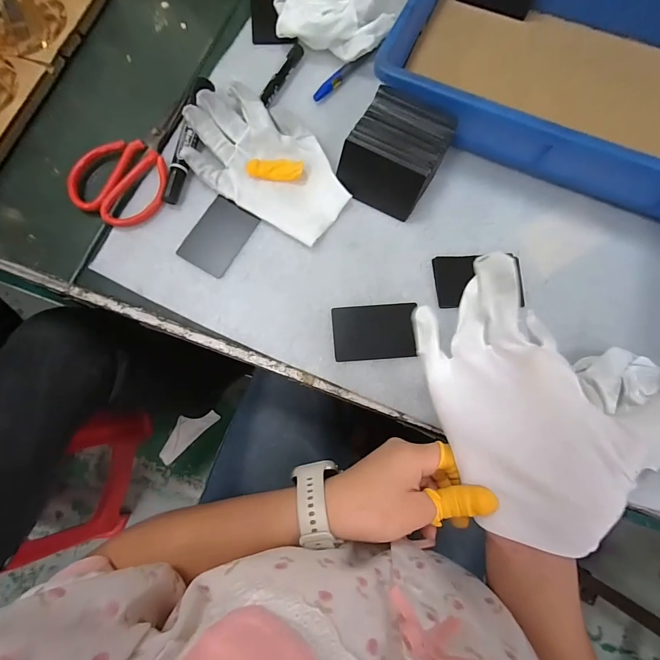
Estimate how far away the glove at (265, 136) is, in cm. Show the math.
Edge pixels: (184, 109), (344, 207)
Physical size ≈ 19.6 cm
Size in pixels = √((344 − 184)² + (207 − 109)²) = 188 px
Focal length ≈ 350 px
Depth = focal length × physical size ÷ size in pixels = 350 × 19.6 ÷ 188 = 36.5 cm
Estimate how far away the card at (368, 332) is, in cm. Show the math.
Edge pixels: (333, 336), (413, 331)
Physical size ≈ 7.8 cm
Size in pixels = √((413 − 333)² + (336 − 331)²) = 80 px
Depth = focal length × physical size ÷ size in pixels = 350 × 7.8 ÷ 80 = 34.1 cm
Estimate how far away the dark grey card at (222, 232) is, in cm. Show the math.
Edge pixels: (238, 207), (197, 267)
Physical size ≈ 7.4 cm
Size in pixels = √((238 − 197)² + (267 − 207)²) = 73 px
Depth = focal length × physical size ÷ size in pixels = 350 × 7.4 ÷ 73 = 35.5 cm
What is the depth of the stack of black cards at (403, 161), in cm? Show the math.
Edge pixels: (419, 101), (365, 204)
Physical size ≈ 11.6 cm
Size in pixels = √((419 − 365)² + (204 − 101)²) = 116 px
Depth = focal length × physical size ÷ size in pixels = 350 × 11.6 ÷ 116 = 35.0 cm
